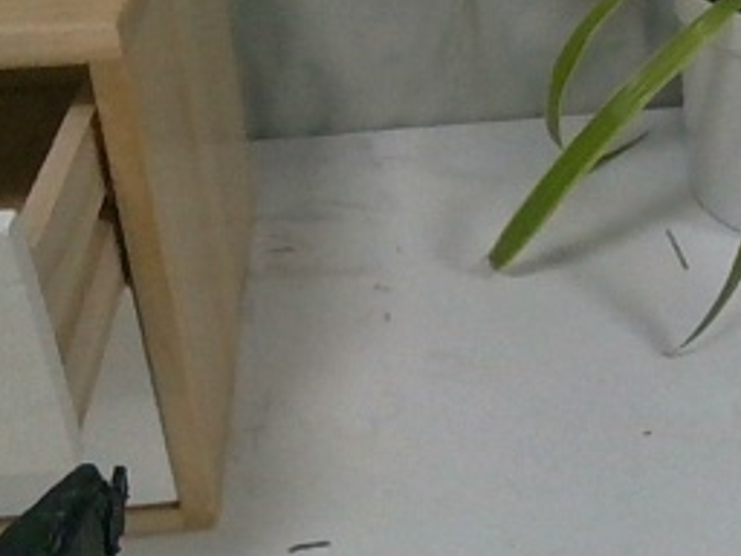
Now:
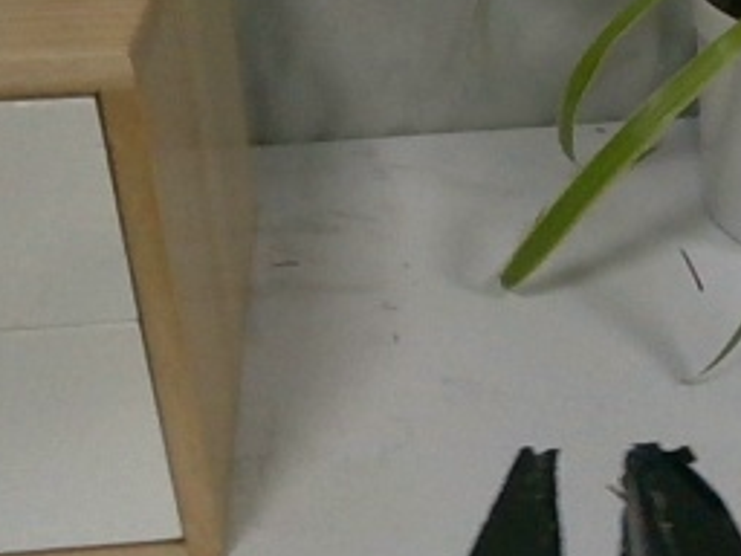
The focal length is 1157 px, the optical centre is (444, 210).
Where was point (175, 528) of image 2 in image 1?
[171, 493]
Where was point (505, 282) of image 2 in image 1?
[493, 263]
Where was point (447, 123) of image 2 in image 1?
[440, 115]
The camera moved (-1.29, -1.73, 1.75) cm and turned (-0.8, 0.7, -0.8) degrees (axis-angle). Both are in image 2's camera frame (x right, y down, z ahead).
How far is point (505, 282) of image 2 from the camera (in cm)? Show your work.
Match in image 1: (493, 263)
Lens distortion: small
With the camera's turn undone = (493, 263) rotated by (0.8, -0.7, 0.8) degrees = (478, 247)
Shift in y = 247 - 282 = -35 px
Pixels from centre = 247 - 210 = 37 px
Depth = (focal length * move down - pixels from centre * move ahead) / shift = (1157 * (-1.73) - 37 * 1.75) / (-35) = (-2001.61 - 64.75) / (-35) = -2066.36 / (-35) = 59.0 cm
